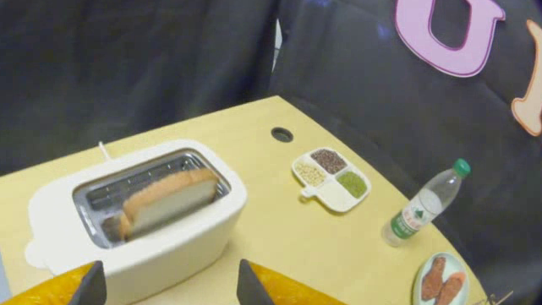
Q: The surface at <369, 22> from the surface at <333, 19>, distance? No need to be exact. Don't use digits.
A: Eleven centimetres
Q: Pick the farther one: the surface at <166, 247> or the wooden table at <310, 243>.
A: The wooden table at <310, 243>
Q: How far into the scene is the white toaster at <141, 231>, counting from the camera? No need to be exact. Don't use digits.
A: Twenty-one centimetres
